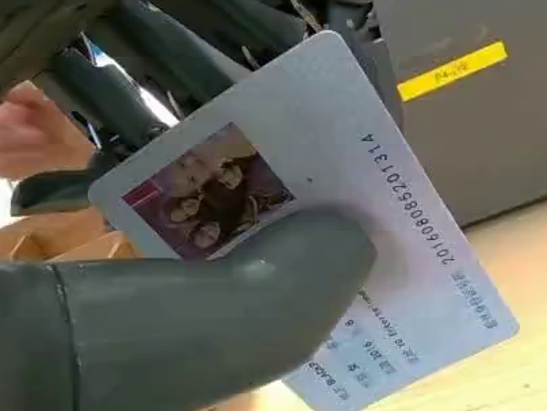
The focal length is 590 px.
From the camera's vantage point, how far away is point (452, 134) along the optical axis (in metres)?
0.37

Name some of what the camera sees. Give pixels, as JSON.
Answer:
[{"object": "card", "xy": [344, 153]}]

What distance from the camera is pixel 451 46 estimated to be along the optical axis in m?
0.35

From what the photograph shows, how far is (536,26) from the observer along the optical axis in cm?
33.0

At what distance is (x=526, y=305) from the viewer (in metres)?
0.26

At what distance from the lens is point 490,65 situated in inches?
13.65

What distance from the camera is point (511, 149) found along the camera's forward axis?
0.36 metres
